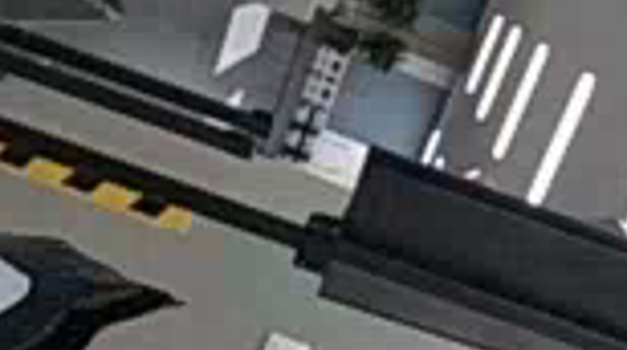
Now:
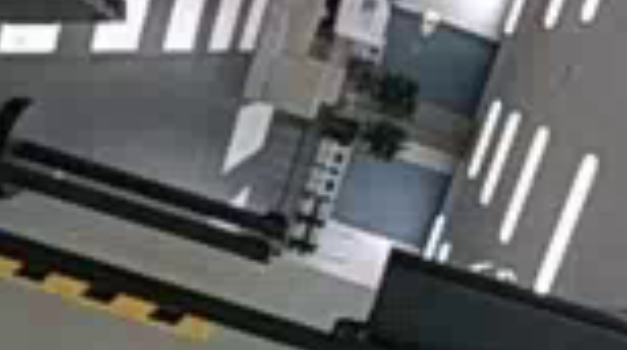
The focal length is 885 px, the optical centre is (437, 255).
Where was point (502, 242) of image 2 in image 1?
[496, 157]
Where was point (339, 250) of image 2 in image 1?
[334, 160]
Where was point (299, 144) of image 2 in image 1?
[295, 49]
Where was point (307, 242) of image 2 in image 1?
[301, 150]
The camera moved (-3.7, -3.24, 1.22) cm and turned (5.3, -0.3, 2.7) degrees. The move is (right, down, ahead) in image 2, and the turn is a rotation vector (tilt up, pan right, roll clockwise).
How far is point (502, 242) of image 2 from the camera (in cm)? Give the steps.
Match in image 1: (496, 157)
Lens distortion: small
Without the rotation = (496, 157) rotated by (-5.3, 0.3, -2.7) degrees = (498, 236)
Parallax in y = 236 - 242 = -6 px, too small to triangulate
Depth by eye ≈ 744.6 cm
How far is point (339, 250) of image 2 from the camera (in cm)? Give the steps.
Match in image 1: (334, 160)
Lens distortion: small
Without the rotation = (334, 160) rotated by (-5.3, 0.3, -2.7) degrees = (337, 247)
Parallax in y = 247 - 250 = -3 px, too small to triangulate
Depth by eye ≈ 879.3 cm
